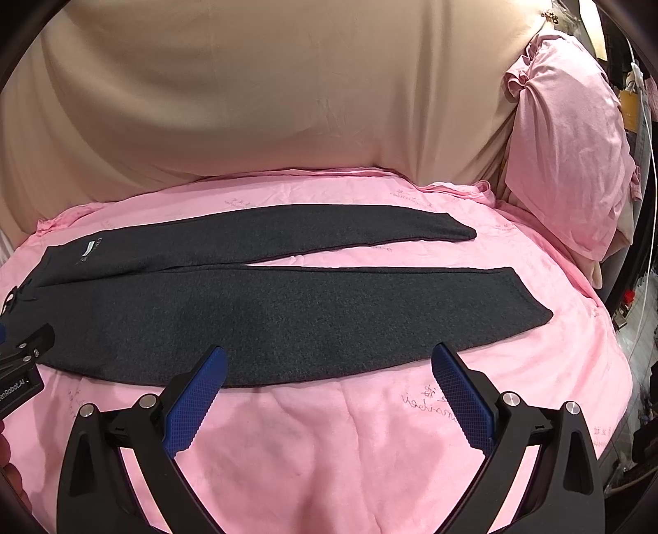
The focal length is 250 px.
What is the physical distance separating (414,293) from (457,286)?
68mm

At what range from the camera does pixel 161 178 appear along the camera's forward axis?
0.473 metres

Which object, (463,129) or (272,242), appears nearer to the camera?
(272,242)

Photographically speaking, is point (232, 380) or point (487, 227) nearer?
point (232, 380)

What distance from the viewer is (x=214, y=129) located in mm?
396

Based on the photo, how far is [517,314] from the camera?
0.857 feet

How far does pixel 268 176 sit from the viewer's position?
0.546 metres

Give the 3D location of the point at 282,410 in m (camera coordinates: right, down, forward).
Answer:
(-0.040, 0.123, 0.196)

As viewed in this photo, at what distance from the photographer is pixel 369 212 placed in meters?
0.436

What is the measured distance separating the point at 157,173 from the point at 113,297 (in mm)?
343

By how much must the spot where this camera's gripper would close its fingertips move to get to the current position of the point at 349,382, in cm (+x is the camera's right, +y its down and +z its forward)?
(1.9, 6.9, 9.2)

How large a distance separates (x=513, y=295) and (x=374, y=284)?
205 mm

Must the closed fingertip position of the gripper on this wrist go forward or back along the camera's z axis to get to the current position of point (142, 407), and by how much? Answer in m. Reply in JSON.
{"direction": "back", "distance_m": 0.073}

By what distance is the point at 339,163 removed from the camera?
0.545 metres

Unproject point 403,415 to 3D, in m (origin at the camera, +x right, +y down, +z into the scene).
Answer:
(0.068, 0.131, 0.194)

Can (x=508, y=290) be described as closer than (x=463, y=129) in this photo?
Yes

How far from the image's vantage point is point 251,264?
33.5 cm

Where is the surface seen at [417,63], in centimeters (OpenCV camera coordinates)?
(18.1, -42.0, 36.1)

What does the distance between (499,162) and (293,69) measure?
53.8 cm

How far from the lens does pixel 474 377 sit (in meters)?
0.076

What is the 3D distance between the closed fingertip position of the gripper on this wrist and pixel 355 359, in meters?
0.121

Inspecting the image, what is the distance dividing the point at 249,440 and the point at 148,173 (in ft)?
1.920

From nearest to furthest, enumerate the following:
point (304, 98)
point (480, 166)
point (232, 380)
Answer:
point (232, 380) → point (304, 98) → point (480, 166)

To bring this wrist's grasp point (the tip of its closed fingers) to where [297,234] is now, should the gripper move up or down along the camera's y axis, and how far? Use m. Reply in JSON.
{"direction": "up", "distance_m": 0.091}

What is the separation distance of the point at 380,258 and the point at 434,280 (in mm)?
82

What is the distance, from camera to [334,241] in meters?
0.369

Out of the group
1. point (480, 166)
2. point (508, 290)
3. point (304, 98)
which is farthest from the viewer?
point (480, 166)
